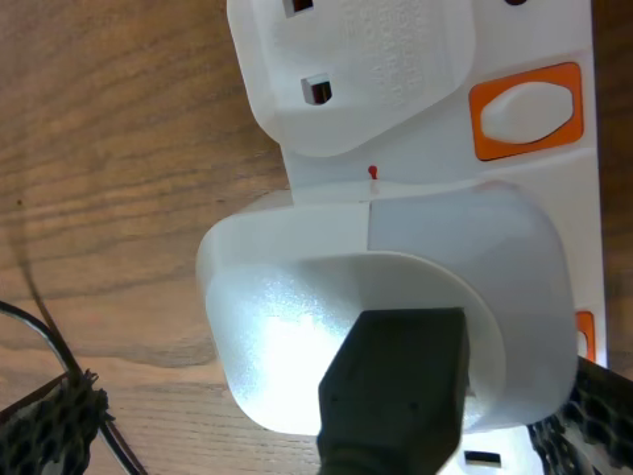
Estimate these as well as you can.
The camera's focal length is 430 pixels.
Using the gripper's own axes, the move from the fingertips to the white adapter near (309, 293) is 0.3 centimeters to the right, 3.1 centimeters up and 0.9 centimeters back.
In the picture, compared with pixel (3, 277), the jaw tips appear lower.
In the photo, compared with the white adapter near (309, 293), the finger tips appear lower.
